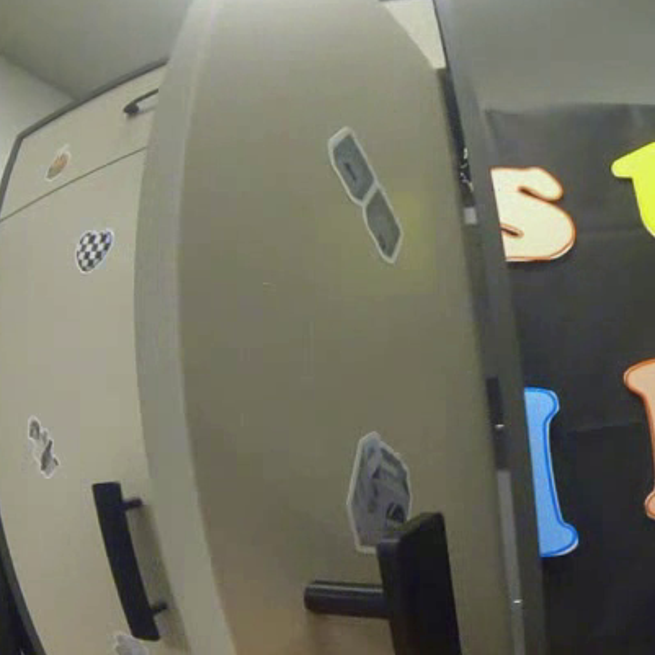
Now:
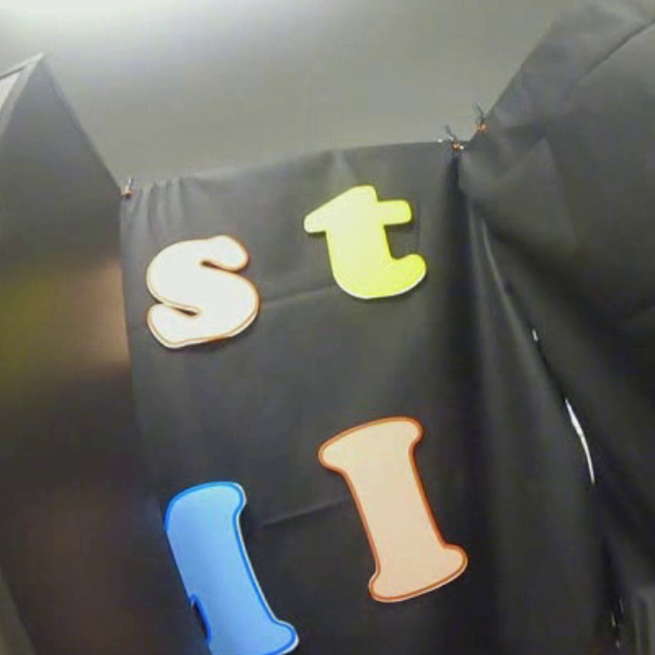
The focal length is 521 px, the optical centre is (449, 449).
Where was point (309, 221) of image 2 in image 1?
[616, 166]
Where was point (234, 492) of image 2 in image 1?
[549, 399]
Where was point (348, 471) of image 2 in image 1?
[647, 396]
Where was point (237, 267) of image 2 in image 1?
[553, 197]
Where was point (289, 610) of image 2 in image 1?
[575, 514]
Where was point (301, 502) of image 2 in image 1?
[603, 417]
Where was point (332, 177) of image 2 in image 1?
[632, 129]
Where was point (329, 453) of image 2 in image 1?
[633, 377]
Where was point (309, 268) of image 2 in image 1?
[618, 209]
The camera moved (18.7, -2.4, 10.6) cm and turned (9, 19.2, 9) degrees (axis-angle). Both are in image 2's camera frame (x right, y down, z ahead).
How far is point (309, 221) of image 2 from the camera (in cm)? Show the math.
Same point in image 1: (616, 166)
Lens distortion: too large to triangulate
Depth by eye ≈ 83.7 cm
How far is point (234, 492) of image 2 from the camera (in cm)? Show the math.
Same point in image 1: (549, 399)
Lens distortion: too large to triangulate
Depth by eye ≈ 69.5 cm
